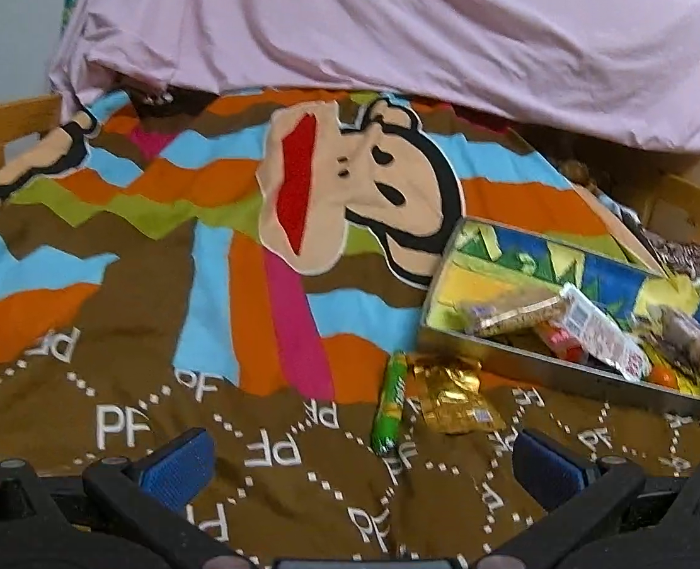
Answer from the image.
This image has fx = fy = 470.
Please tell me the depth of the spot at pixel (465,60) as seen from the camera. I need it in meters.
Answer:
The depth is 0.704 m.
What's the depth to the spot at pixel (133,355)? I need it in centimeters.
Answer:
It's roughly 26.4 cm from the lens.
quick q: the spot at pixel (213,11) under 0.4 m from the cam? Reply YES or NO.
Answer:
NO
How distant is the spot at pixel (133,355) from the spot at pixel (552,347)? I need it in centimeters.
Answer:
That's roughly 32.3 cm.
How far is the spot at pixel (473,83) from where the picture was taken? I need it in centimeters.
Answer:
Roughly 70.5 cm from the viewpoint.
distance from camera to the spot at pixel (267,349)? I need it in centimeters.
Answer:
Close to 35.8 cm.
